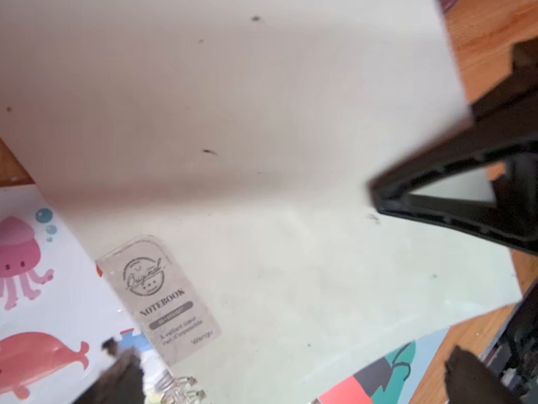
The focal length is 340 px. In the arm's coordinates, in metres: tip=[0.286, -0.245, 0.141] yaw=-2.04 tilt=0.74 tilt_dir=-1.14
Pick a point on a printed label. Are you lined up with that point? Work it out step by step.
Printed label: pixel (162, 297)
Going straight down, the gripper lands at: (197, 301)
Gap right in the picture ~ -0.014 m
Gap up in the picture ~ 0.001 m
Picture right, in the arm's axes = (cos(yaw), sin(yaw)) = (cos(-2.04), sin(-2.04)) = (-0.452, -0.892)
Picture up, in the arm's axes = (-sin(yaw), cos(yaw)) = (0.892, -0.452)
Move = gap right * picture right + gap up * picture up = -0.014 * (-0.452, -0.892) + 0.001 * (0.892, -0.452) = (0.007, 0.012) m
New position = tip + move = (0.286, -0.245) + (0.007, 0.012) = (0.293, -0.233) m
Distance to move = sqrt(0.007**2 + 0.012**2) = 0.014 m
Lined up (within 0.02 m)? 0.014 < 0.02, so yes
